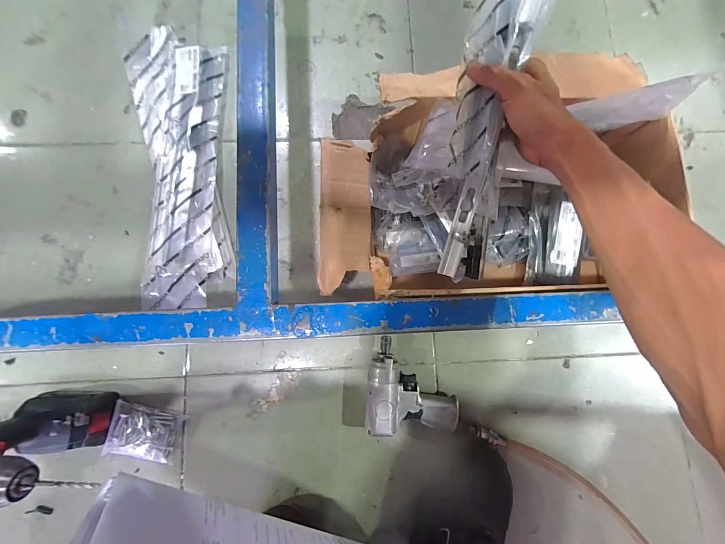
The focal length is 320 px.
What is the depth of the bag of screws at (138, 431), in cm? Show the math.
Opposite edges: (109, 426), (176, 444)
Physical span parallel to the image plane ≈ 10.6 cm
Span in pixels = √((176 − 109)² + (444 − 426)²) = 69 px
Depth = focal length × physical span / span in pixels = 320 × 10.6 / 69 = 49.2 cm
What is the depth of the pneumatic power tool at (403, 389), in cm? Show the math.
Opposite edges: (389, 335), (389, 436)
Physical span parallel to the image plane ≈ 15.9 cm
Span in pixels = 436 − 335 = 101 px
Depth = focal length × physical span / span in pixels = 320 × 15.9 / 101 = 50.4 cm
